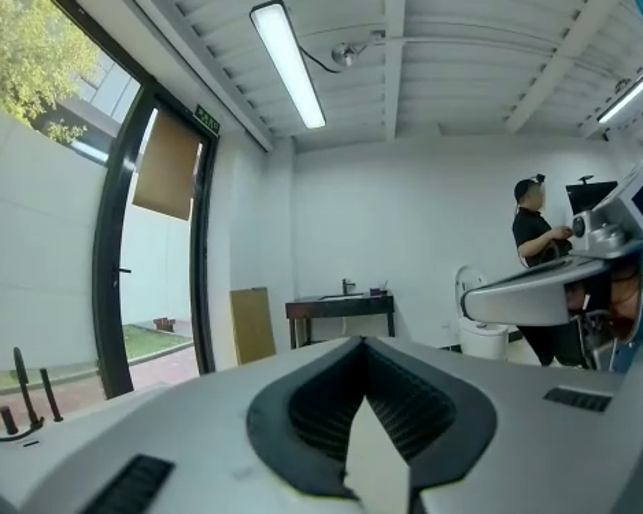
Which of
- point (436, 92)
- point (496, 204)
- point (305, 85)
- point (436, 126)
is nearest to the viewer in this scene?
point (305, 85)

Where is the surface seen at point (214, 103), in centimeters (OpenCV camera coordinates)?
(-106.8, -139.0, 157.5)

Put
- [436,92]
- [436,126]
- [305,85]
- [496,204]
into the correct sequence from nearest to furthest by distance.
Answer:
[305,85]
[436,92]
[496,204]
[436,126]

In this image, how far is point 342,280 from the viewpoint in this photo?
7.844 feet

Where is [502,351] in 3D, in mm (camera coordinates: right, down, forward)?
(1519, 892, 1331)

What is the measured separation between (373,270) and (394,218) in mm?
654

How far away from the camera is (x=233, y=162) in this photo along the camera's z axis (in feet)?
6.475

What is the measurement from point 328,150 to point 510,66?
2428 mm

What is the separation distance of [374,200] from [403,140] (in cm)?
94.1

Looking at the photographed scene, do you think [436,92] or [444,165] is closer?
[436,92]

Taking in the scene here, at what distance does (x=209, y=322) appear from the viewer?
1.884 metres

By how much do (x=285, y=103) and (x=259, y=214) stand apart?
131.0cm

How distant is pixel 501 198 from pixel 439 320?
1696 mm

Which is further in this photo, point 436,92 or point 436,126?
point 436,126

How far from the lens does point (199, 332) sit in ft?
5.959

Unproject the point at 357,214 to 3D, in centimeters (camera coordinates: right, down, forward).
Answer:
(41.6, -50.3, 238.1)

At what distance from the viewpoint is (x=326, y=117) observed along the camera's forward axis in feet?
7.133

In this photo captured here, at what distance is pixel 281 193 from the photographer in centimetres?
246.9

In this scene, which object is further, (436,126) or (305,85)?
(436,126)

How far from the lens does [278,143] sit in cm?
254.5

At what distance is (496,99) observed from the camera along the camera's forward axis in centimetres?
151.4

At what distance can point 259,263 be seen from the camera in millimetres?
2351

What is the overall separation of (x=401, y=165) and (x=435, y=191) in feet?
1.774
